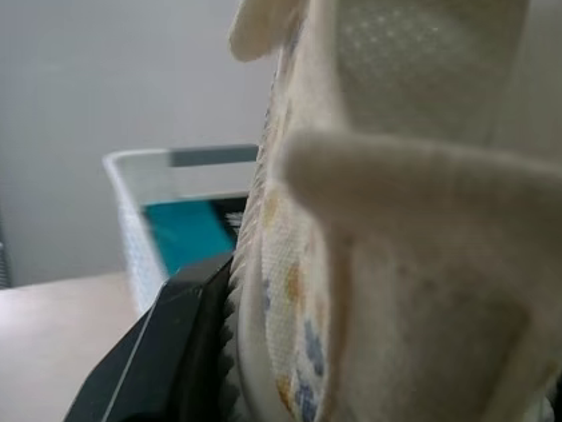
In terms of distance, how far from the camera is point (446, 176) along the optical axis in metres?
0.058

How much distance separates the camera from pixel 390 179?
0.060 metres

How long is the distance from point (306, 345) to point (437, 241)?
19mm

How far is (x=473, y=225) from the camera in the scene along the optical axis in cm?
5.9

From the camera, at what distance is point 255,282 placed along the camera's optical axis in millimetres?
67

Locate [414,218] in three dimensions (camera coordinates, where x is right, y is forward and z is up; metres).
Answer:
(0.016, 0.060, -0.001)

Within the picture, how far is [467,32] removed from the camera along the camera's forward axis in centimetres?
6.8

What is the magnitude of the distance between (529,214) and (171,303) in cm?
4.7

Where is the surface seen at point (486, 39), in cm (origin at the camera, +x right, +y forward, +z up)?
(2.7, 6.7, 2.2)

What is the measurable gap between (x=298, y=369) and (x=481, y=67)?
0.044m

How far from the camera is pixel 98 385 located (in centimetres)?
6.3

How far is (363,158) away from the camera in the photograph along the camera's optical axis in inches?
2.37

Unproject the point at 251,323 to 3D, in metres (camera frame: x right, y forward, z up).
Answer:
(-0.004, 0.067, -0.014)

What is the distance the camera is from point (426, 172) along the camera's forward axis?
0.194 ft

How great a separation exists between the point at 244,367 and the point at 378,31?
0.047 metres

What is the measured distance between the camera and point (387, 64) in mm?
69
